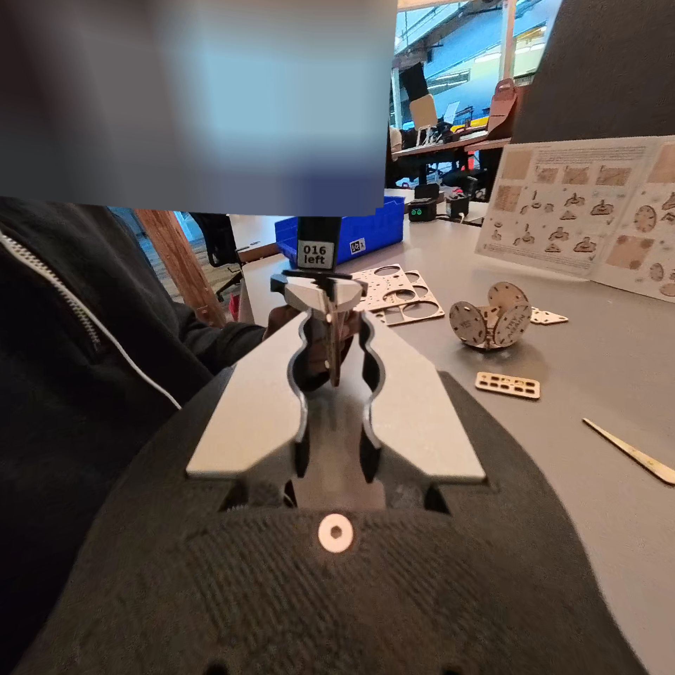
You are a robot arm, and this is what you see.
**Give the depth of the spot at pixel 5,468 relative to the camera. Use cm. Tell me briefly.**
Measured from the camera, the spot at pixel 5,468 is 13.6cm away.

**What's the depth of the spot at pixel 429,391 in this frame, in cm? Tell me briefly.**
In camera coordinates, the spot at pixel 429,391 has a depth of 8.5cm.

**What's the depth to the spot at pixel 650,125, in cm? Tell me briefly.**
The spot at pixel 650,125 lies at roughly 34.7cm from the camera.

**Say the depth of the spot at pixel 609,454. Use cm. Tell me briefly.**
The estimated depth of the spot at pixel 609,454 from the camera is 21.1cm.

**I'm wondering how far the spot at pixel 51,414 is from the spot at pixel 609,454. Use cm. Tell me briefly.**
The distance separating the spot at pixel 609,454 and the spot at pixel 51,414 is roughly 37.0cm.

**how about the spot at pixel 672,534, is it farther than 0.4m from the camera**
no

